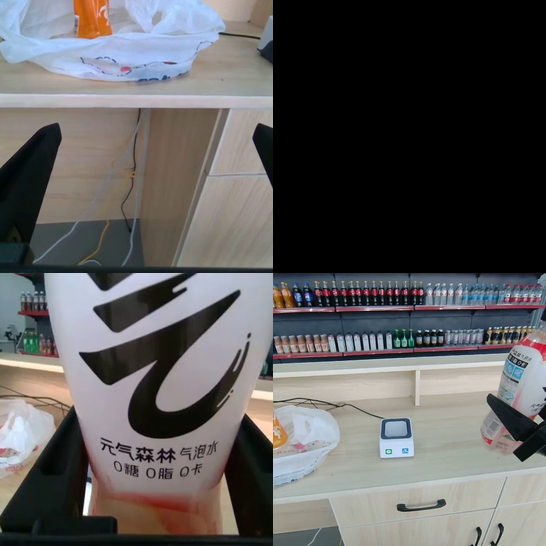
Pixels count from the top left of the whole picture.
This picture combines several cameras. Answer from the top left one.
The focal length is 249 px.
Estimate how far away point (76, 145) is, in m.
0.930
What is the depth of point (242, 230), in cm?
55.0
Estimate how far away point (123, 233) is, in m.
1.159
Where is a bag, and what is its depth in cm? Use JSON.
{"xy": [103, 45], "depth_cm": 30.9}
